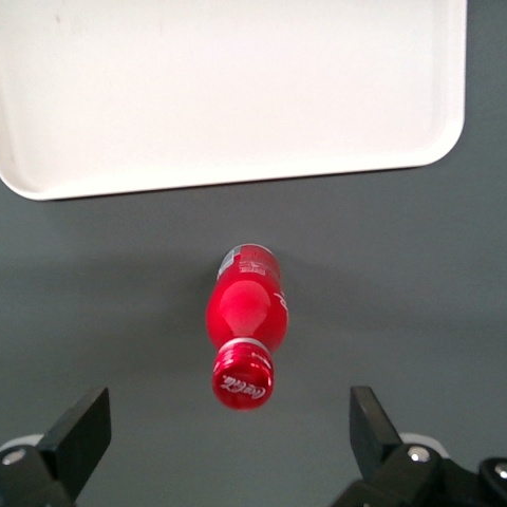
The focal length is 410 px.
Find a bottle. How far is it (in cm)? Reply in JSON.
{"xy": [247, 312], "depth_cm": 22.4}
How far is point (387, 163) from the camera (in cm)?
33.2
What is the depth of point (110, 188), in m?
0.34
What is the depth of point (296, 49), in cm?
31.2
